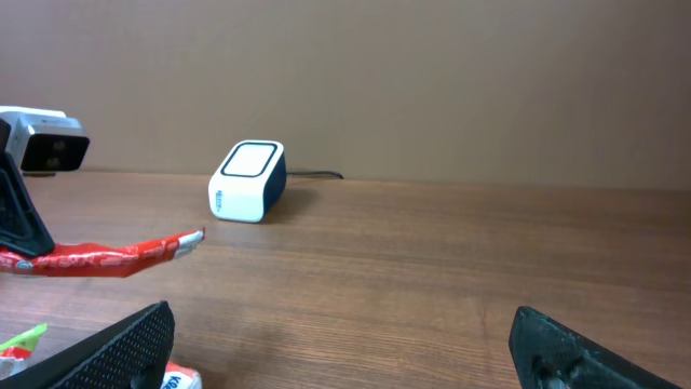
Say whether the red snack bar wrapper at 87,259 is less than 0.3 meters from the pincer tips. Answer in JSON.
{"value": true}
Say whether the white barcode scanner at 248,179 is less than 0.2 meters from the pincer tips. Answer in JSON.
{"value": false}
